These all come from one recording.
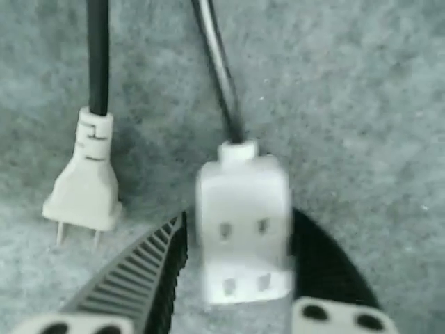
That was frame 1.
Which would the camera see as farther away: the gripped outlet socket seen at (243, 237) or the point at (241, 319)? point at (241, 319)
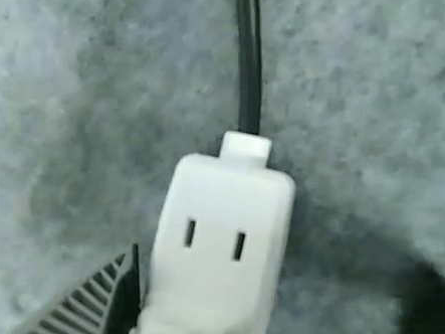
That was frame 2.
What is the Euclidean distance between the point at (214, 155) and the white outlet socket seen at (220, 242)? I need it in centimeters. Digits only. 3.0
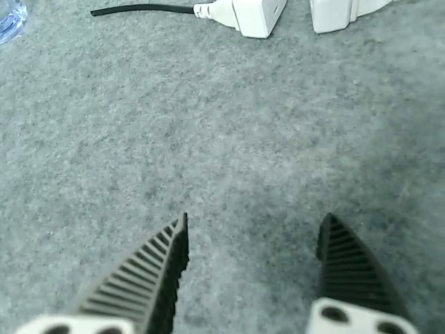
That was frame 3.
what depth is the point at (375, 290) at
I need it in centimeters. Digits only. 8.2
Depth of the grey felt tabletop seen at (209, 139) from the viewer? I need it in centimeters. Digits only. 16.6
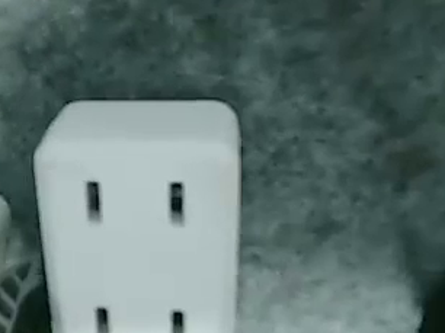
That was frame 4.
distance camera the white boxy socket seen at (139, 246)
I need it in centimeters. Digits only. 10.9
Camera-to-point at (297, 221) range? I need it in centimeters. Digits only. 12.8
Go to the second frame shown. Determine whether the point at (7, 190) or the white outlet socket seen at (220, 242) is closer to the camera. white outlet socket seen at (220, 242)
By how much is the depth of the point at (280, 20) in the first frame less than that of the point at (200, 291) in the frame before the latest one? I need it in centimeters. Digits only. 4.8
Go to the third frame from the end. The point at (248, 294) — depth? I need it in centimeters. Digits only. 11.2
